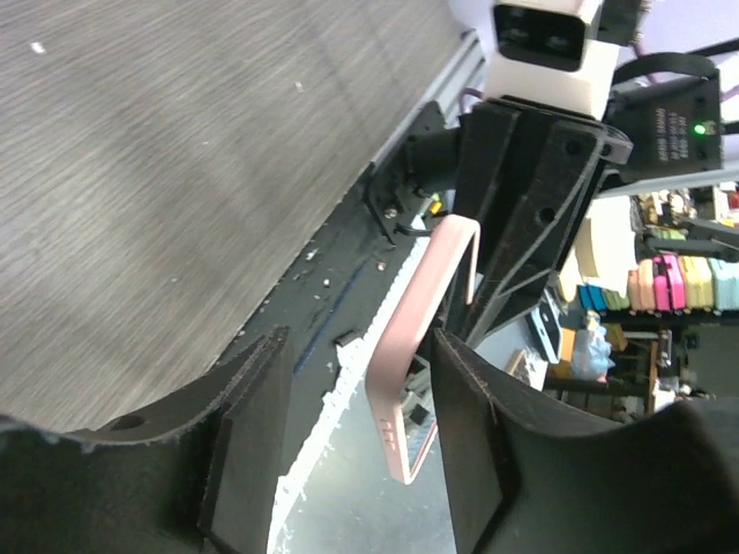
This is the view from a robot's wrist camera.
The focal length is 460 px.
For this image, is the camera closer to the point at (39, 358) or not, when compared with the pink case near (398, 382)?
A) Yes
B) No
B
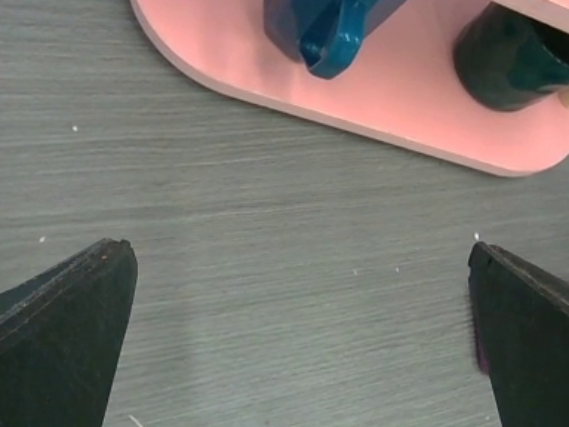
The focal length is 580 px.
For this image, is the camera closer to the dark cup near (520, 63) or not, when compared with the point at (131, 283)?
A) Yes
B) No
B
